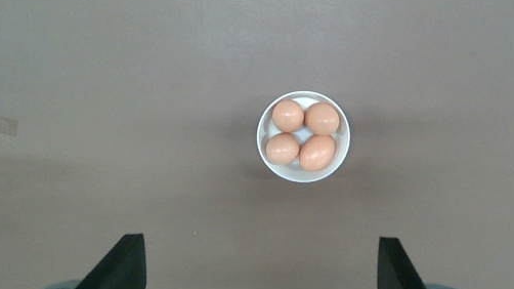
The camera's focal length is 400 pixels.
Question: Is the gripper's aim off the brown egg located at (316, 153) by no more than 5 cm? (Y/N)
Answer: N

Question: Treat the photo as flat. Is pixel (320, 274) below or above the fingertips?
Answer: Pixel (320, 274) appears below the fingertips in the photo.

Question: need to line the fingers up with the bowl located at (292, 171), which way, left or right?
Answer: From what I can see, right.

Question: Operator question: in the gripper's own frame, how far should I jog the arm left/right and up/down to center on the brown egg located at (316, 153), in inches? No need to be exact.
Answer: Move the gripper 2 in to the right and 2 in down.

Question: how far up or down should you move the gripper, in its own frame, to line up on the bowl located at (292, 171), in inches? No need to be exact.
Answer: For the arm to point straight at the bowl located at (292, 171), its up/down shift in the gripper frame is 3 in down.

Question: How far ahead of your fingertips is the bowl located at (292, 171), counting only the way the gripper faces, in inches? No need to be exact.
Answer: The bowl located at (292, 171): 14 in.

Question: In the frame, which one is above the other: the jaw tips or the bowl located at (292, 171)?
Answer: The bowl located at (292, 171) appears above the jaw tips in the frame.

